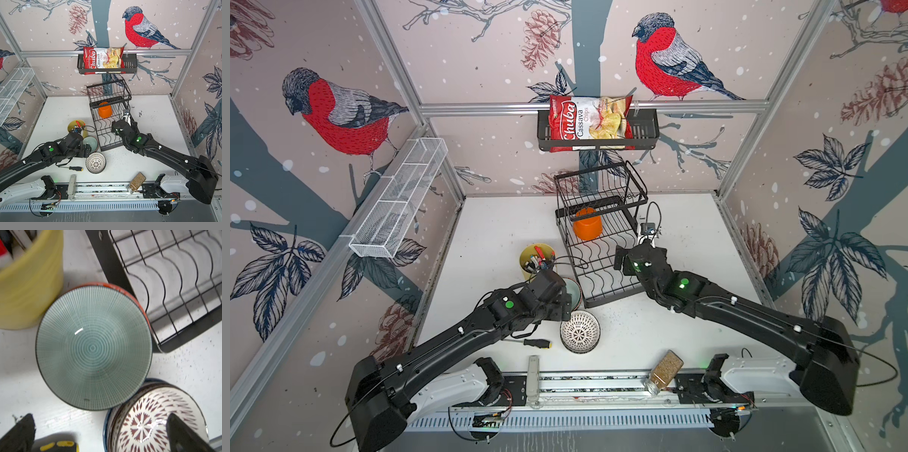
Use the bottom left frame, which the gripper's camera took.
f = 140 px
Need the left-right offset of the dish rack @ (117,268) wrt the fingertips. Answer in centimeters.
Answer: Probably 2.4 centimetres right.
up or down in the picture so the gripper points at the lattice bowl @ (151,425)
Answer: Move down in the image.
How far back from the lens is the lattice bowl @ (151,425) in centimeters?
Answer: Close to 19.3 centimetres.
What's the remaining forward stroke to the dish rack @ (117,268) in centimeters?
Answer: 13.1 centimetres ahead.
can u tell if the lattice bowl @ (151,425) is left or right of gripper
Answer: Right for the lattice bowl @ (151,425).
